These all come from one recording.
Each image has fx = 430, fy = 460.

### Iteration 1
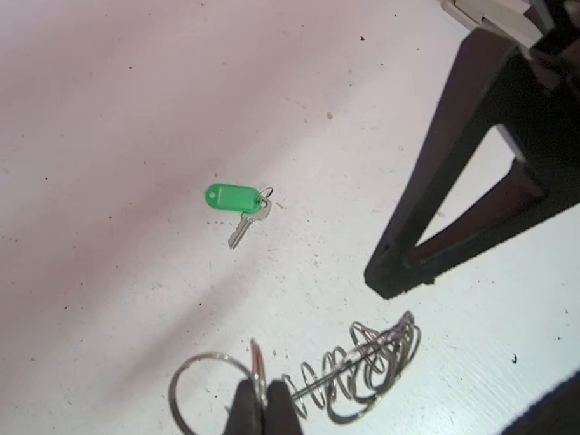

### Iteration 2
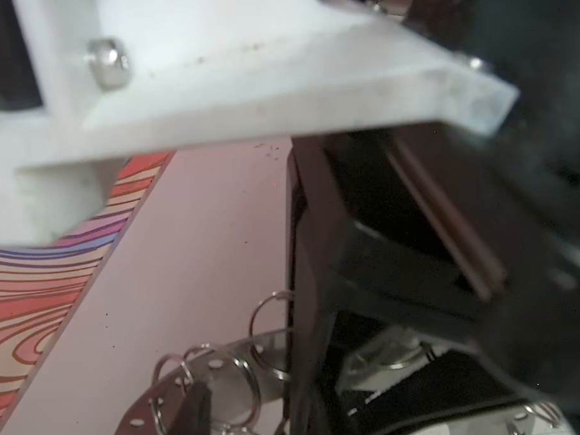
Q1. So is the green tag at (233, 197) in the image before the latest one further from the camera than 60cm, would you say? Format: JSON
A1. {"value": false}

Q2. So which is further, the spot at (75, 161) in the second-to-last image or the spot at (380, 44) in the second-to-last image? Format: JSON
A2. {"value": "spot at (380, 44) in the second-to-last image"}

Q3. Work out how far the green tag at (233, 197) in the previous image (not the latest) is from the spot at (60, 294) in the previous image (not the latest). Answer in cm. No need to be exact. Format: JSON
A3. {"value_cm": 15}

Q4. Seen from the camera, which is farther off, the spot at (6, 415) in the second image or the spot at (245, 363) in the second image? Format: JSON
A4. {"value": "spot at (6, 415) in the second image"}

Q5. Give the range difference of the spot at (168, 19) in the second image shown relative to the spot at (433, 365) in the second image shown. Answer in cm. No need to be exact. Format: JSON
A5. {"value_cm": -5}

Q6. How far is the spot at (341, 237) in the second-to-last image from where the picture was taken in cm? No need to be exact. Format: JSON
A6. {"value_cm": 38}

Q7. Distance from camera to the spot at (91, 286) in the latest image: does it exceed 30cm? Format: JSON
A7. {"value": true}

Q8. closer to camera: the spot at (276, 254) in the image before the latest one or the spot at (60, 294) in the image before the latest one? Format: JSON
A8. {"value": "spot at (60, 294) in the image before the latest one"}

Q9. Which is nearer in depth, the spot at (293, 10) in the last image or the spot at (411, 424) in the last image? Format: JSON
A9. {"value": "spot at (293, 10) in the last image"}

